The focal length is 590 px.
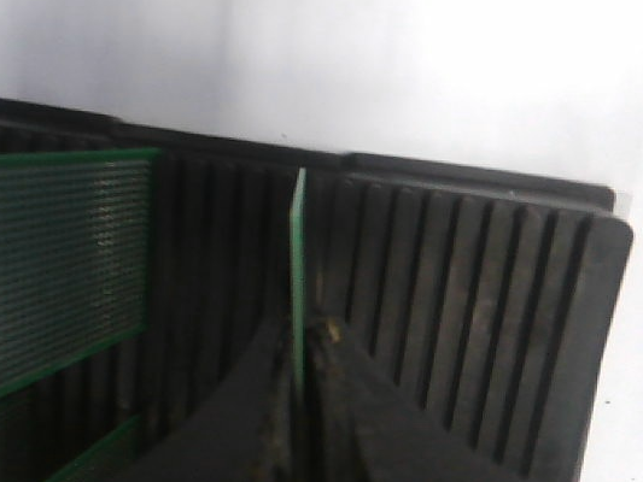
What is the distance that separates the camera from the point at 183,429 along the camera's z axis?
75 mm

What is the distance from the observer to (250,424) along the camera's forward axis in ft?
0.248

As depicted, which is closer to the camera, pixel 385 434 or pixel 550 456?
pixel 385 434

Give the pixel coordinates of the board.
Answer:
(299,248)

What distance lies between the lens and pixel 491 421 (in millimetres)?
196

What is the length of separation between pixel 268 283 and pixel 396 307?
0.041 meters

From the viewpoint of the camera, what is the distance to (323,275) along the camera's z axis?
0.188 m

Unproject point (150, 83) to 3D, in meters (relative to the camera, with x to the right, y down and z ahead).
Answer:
(-0.063, -0.058, 0.215)

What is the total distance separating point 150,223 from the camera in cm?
18.8

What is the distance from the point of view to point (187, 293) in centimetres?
19.2

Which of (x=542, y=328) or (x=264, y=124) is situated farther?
(x=264, y=124)

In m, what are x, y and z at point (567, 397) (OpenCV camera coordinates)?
(0.077, 0.049, 0.191)

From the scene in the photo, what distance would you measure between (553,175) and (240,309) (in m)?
0.118

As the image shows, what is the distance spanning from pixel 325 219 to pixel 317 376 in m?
0.092

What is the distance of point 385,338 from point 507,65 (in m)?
0.103

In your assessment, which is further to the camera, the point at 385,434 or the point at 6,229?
the point at 6,229

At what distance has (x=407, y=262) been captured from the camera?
185mm

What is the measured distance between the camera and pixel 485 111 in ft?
0.689
